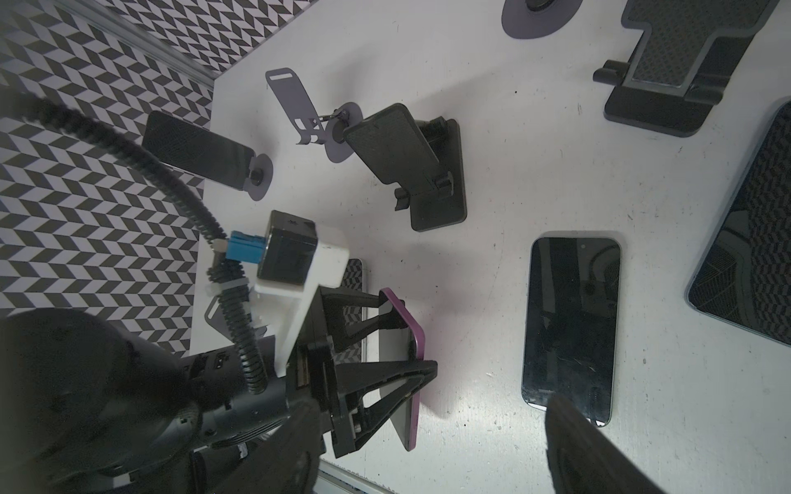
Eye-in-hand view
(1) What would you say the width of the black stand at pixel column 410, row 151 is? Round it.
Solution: 5 inches, roughly.
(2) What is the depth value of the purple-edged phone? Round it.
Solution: Roughly 9 inches.
